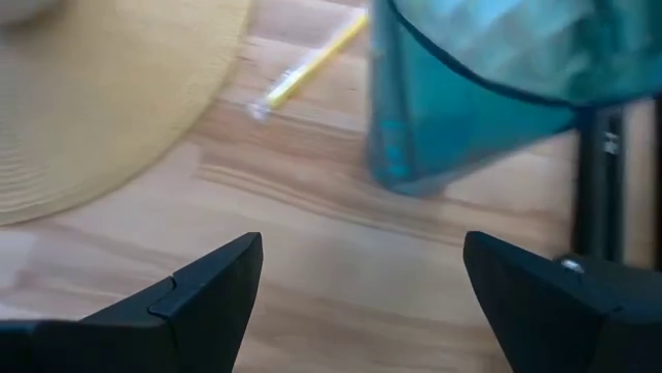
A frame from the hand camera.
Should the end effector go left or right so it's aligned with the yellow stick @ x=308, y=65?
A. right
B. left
B
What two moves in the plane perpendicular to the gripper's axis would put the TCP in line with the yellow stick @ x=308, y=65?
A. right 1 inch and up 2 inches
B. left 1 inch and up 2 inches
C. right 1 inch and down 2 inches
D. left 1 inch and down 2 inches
B
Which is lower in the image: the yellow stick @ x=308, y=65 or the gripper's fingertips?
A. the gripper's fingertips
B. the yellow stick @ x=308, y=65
A
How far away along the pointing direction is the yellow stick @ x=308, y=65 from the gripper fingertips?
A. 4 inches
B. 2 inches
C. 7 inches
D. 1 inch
C
